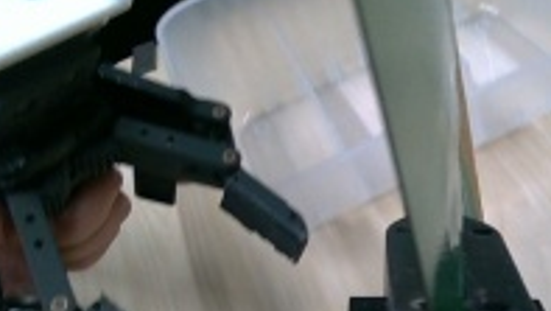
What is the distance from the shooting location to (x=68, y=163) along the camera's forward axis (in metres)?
0.244

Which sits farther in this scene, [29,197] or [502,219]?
[502,219]

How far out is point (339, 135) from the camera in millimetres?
404

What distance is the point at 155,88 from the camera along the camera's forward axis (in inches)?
10.21

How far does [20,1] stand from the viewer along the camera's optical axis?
20.9cm

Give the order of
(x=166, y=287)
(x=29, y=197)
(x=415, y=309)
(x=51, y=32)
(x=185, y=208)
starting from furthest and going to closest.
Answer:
(x=185, y=208) > (x=166, y=287) > (x=29, y=197) > (x=51, y=32) > (x=415, y=309)

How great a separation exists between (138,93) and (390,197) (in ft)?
0.524

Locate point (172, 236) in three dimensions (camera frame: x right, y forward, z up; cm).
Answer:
(-6.3, 39.4, -5.2)

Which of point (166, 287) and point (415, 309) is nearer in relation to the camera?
point (415, 309)

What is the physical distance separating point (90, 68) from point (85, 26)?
3.3 centimetres

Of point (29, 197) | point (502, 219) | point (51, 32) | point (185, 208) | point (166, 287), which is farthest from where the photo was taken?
point (185, 208)

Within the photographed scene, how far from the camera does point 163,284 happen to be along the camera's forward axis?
36.7cm

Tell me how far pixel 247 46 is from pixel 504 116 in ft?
0.579

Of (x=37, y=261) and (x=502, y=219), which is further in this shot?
(x=502, y=219)

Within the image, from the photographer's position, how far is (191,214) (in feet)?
1.317

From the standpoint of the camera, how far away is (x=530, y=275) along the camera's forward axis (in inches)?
11.08

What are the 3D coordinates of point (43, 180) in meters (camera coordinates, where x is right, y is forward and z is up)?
(-0.082, 0.235, -0.010)

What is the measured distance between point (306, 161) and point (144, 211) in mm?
113

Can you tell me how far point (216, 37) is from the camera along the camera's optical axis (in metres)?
0.410

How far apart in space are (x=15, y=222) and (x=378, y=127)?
23.7 cm

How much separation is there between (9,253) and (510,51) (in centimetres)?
32.2

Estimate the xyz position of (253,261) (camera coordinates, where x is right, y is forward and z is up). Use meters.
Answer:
(-0.012, 0.355, -0.062)

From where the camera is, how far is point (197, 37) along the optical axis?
0.404 metres
